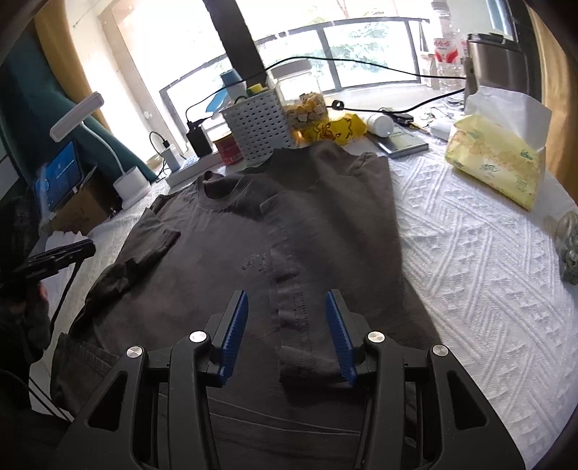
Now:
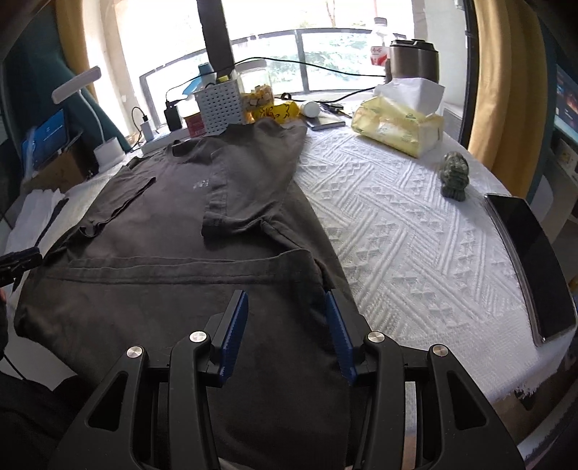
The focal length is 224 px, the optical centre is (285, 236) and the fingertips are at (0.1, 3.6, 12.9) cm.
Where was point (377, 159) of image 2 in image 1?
[492, 219]
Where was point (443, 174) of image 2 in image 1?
[567, 253]
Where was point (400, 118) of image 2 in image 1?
[509, 152]
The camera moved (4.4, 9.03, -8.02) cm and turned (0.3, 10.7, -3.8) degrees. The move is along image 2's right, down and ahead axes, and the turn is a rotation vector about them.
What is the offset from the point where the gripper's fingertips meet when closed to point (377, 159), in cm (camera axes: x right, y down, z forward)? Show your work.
Match in image 1: (492, 219)
Lens distortion: too large to triangulate
Depth by eye ~ 24.6 cm
Right of the camera ~ 11.2 cm
Down from the camera ~ -9.4 cm
Offset = (right, down, depth) - fingertips = (11.2, -9.4, 24.6) - (0.1, 3.6, 12.9) = (11.1, -13.0, 11.7) cm
Between the fingers? no
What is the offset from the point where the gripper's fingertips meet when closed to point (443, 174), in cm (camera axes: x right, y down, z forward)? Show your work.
Match in image 1: (567, 253)
Lens distortion: too large to triangulate
Depth by eye ~ 17.9 cm
Right of the camera ~ 16.0 cm
Down from the camera ~ -6.3 cm
Offset = (right, down, depth) - fingertips = (16.0, -6.3, 17.9) - (0.1, 3.6, 12.9) = (15.9, -9.9, 5.0) cm
Between the fingers? no
